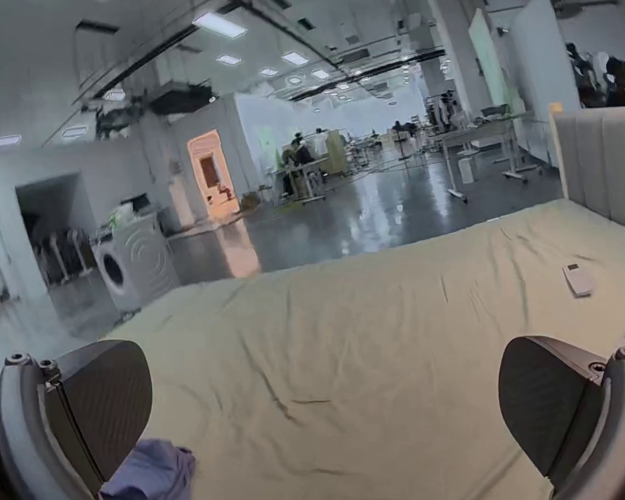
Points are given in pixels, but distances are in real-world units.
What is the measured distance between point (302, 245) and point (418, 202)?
4.910ft

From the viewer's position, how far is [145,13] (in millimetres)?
4713

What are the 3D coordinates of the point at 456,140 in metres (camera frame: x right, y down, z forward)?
(1.520, -1.112, 2.887)

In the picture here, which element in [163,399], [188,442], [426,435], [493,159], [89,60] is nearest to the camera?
[426,435]

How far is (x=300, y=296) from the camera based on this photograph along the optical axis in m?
1.079

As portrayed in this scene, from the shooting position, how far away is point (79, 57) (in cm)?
515.6

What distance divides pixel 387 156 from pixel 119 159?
6.873 m

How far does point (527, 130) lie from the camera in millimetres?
3305

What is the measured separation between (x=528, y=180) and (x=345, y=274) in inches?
112.72

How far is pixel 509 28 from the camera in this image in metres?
2.516

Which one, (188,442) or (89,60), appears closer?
(188,442)

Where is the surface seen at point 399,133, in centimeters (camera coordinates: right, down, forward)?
(203.7, -265.7, 664.6)

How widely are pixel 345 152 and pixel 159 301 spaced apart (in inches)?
252.15

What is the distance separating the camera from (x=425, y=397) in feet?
1.651

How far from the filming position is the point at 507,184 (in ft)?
9.616

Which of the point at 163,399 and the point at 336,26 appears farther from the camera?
the point at 336,26

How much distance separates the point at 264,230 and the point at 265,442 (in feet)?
14.968

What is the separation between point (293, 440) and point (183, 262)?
4.587 metres

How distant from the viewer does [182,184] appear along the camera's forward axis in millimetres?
7797

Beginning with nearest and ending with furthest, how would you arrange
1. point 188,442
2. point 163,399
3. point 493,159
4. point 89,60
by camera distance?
point 188,442, point 163,399, point 493,159, point 89,60

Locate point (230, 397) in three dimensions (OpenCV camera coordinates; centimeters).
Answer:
(-18.8, 34.7, 66.8)

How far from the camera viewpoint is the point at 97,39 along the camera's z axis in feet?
16.006

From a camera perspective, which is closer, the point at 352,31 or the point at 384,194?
the point at 384,194
